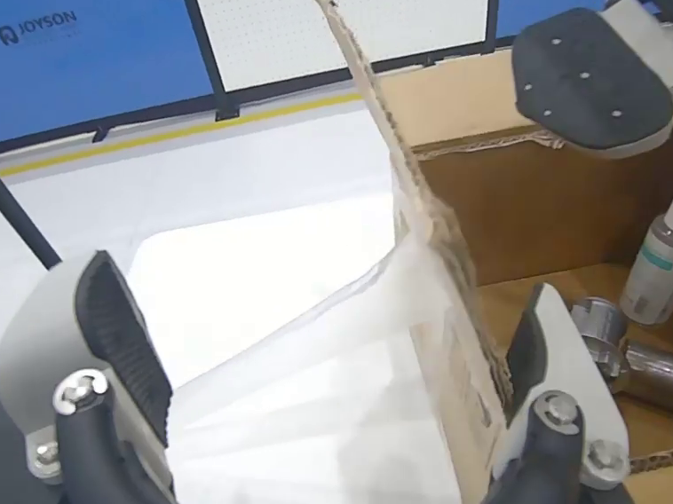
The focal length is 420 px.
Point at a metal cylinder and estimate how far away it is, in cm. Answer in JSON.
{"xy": [664, 378], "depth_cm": 27.6}
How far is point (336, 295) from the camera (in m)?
0.418
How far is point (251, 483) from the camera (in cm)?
31.1
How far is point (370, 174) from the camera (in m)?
1.731
